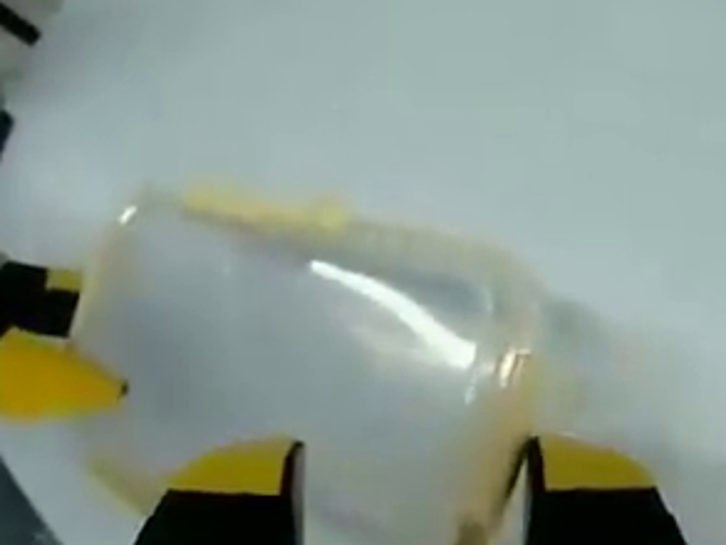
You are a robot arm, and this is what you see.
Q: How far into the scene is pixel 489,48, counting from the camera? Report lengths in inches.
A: 8.7 in
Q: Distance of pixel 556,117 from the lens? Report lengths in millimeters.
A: 197 mm
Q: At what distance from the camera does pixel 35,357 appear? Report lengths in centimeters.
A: 15.3 cm
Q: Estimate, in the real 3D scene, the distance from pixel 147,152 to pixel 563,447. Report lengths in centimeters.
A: 32.1 cm
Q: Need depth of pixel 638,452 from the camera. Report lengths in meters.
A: 0.154 m
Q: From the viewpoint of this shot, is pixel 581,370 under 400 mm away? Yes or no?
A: Yes
